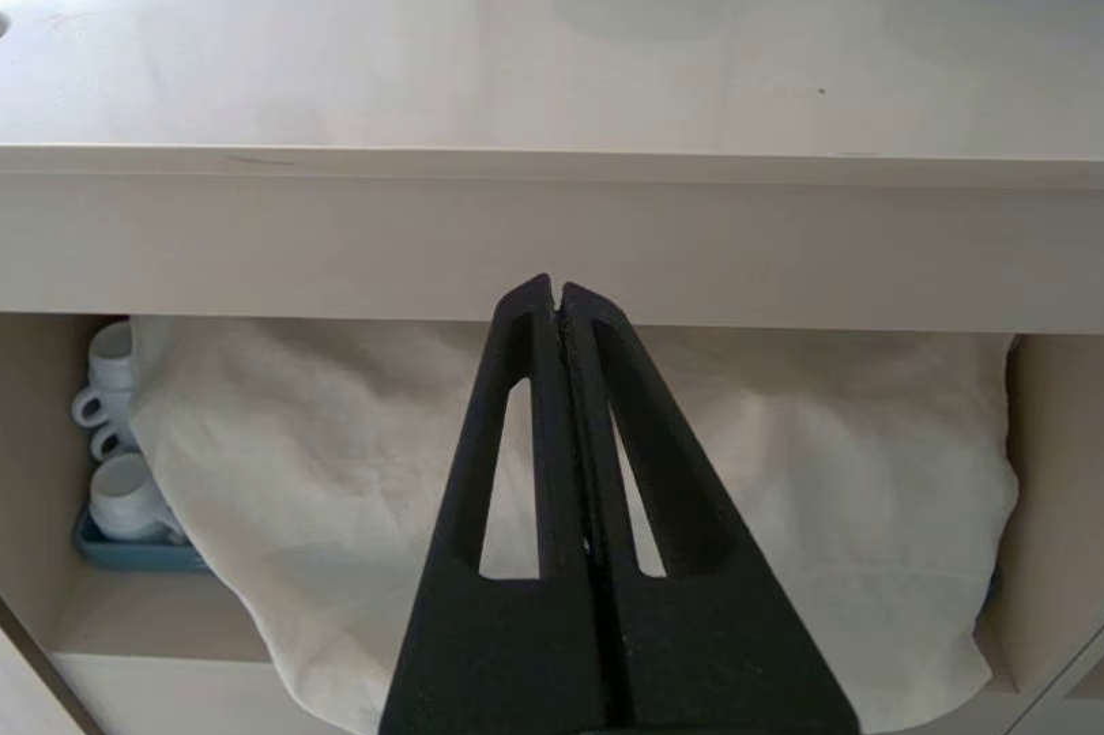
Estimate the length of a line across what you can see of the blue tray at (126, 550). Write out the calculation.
True size ≈ 10.9 cm
Edge pixels: (74, 533), (192, 572)
Apparent size = √((192 − 74)² + (572 − 533)²) = 124 px
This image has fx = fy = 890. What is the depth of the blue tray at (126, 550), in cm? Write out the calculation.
Depth = focal length × true size ÷ apparent size = 890 × 10.9 ÷ 124 = 78.2 cm
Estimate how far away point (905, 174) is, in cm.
37.6
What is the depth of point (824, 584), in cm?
70.0
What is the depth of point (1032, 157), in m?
0.368
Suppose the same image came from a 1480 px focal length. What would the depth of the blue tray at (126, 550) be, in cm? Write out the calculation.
Depth = focal length × true size ÷ apparent size = 1480 × 10.9 ÷ 124 = 130.1 cm
